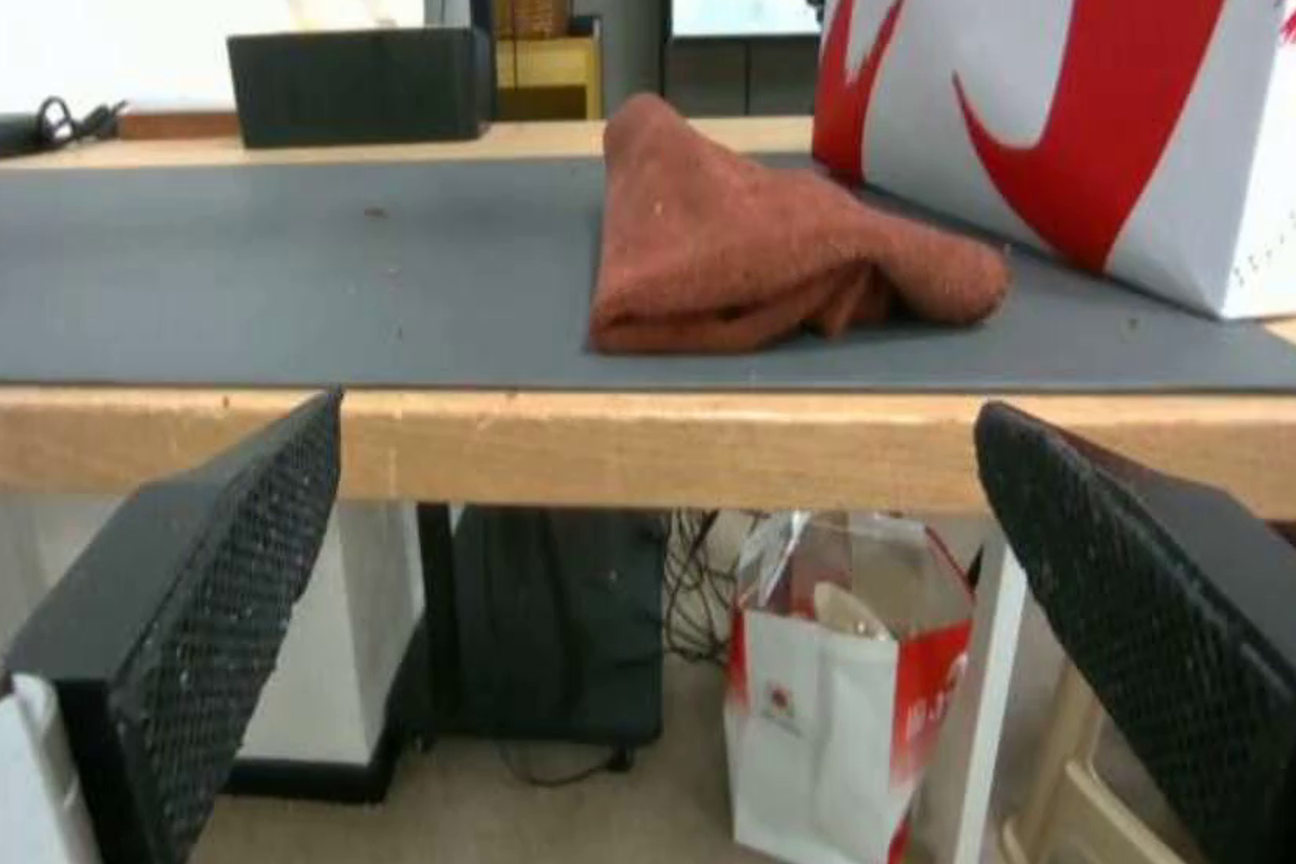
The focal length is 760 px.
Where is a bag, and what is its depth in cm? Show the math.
Position in the image: (852, 605)
Opposite edges: (728, 691), (942, 712)
Apparent size = √((942 − 728)² + (712 − 691)²) = 215 px
Physical size ≈ 28.3 cm
Distance = focal length × physical size / apparent size = 760 × 28.3 / 215 = 100.0 cm
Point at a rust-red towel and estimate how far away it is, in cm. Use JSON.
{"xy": [732, 253], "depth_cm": 23.5}
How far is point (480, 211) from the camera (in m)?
0.451
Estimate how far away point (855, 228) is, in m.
0.233
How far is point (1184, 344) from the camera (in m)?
0.239
